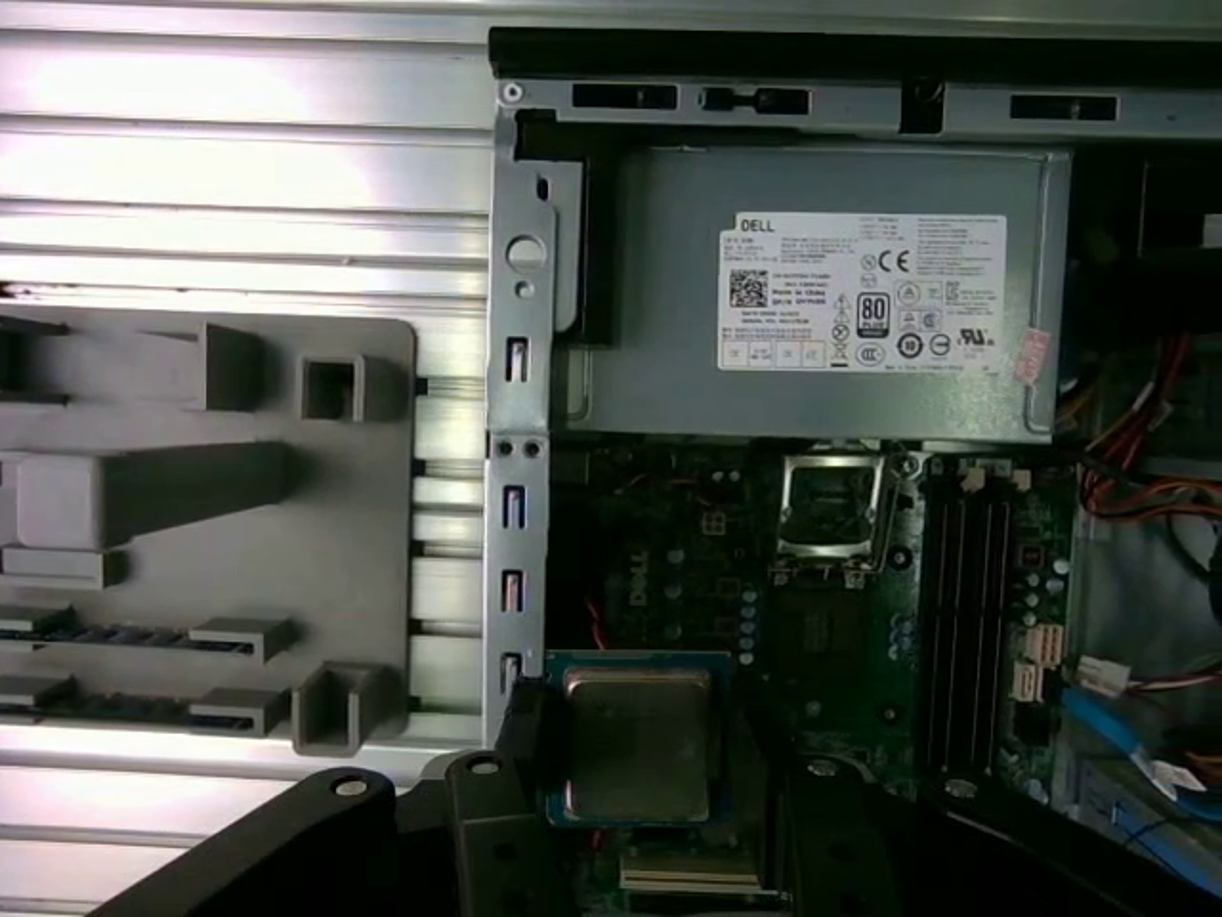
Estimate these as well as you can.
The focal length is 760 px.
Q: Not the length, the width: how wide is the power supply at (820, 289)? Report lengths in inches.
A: roughly 3.1 inches
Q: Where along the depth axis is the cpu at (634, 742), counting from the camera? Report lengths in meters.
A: Approximately 0.154 meters.
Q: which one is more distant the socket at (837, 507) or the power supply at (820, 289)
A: The socket, it's more distant.
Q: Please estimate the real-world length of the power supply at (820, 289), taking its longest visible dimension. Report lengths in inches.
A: Approximately 4.8 inches.
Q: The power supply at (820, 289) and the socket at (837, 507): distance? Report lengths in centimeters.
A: Around 16.6 centimeters.
